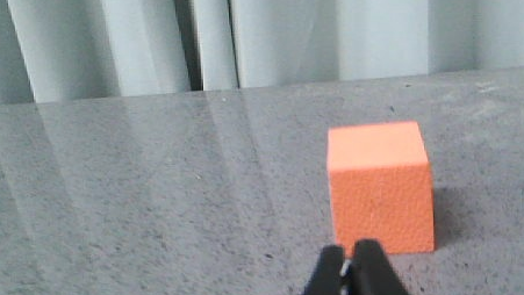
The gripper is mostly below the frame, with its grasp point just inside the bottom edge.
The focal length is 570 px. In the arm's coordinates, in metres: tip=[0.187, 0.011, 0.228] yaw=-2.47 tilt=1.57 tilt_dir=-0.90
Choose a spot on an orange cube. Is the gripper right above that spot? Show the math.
Orange cube: at (379, 171)
Where the gripper would land: below the picture
Error right in the picture ≈ 0.006 m
Error up in the picture ≈ 0.194 m
Picture right, in the arm's axes = (cos(yaw), sin(yaw)) = (cos(-2.47), sin(-2.47)) = (-0.783, -0.622)
Picture up, in the arm's axes = (-sin(yaw), cos(yaw)) = (0.622, -0.783)
Move = error right × picture right + error up × picture up = 0.006 × (-0.783, -0.622) + 0.194 × (0.622, -0.783) = (0.116, -0.156) m
Goal = tip + move = (0.187, 0.011) + (0.116, -0.156) = (0.303, -0.145) m
Length of the move = √(0.116² + (-0.156)²) = 0.194 m
Lined up (within 0.02 m)? 0.194 ≥ 0.02, so no
